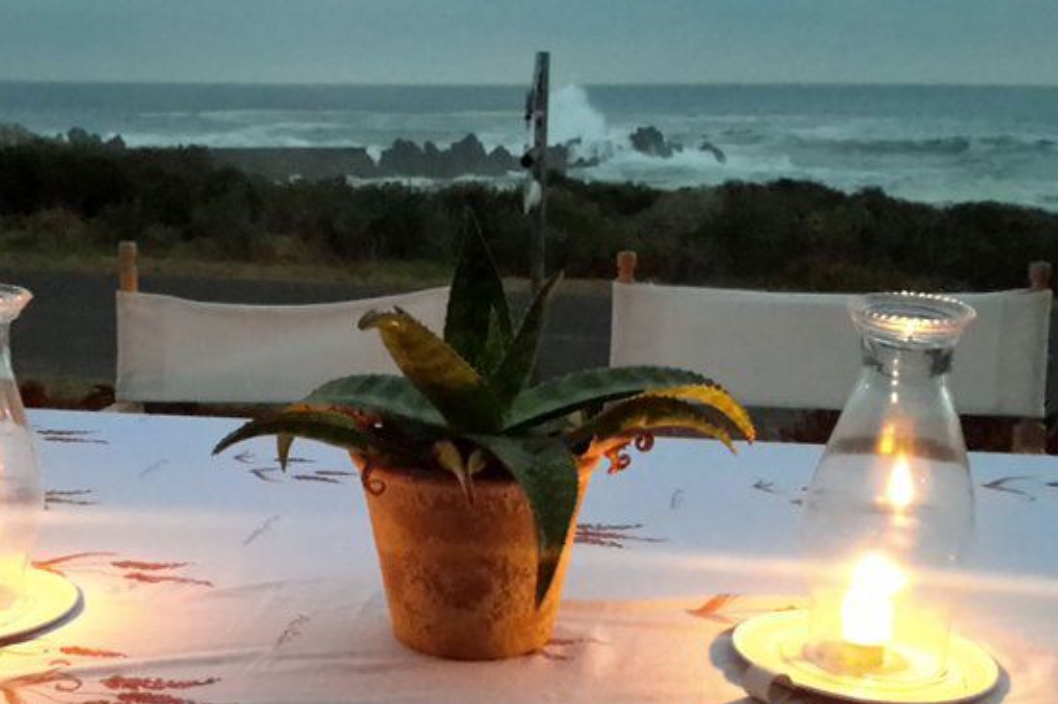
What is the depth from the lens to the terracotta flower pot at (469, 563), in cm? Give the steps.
Edge pixels: (367, 514), (579, 514)
True span across the view ~ 12.0 cm
Span in pixels = 579 - 367 = 212 px
Focal length ~ 1480 px
Depth = focal length * true span / span in pixels = 1480 * 12.0 / 212 = 83.8 cm
